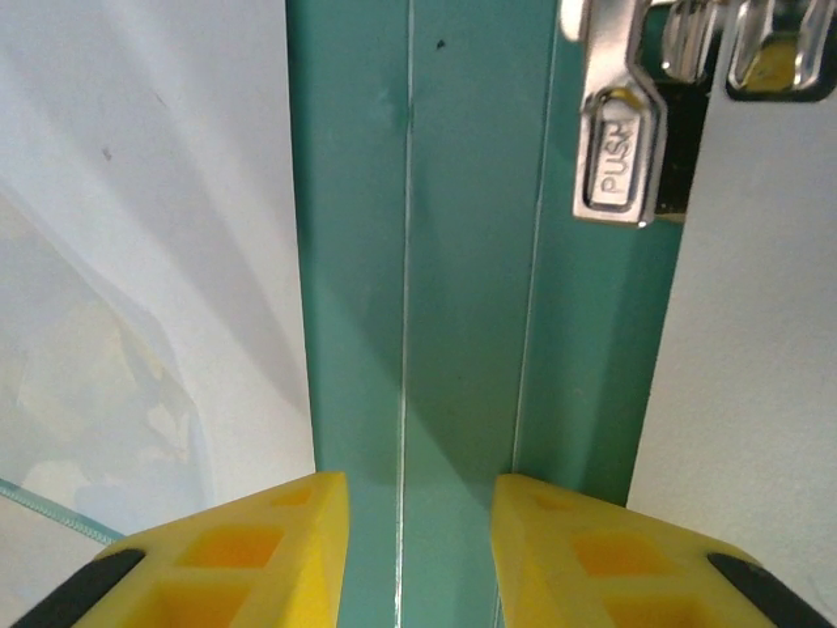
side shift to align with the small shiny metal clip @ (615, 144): 23 mm right
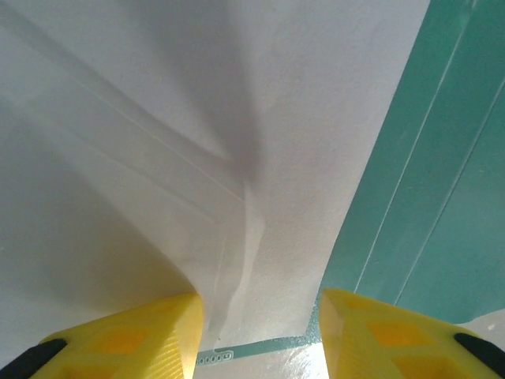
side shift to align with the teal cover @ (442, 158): 57 mm right
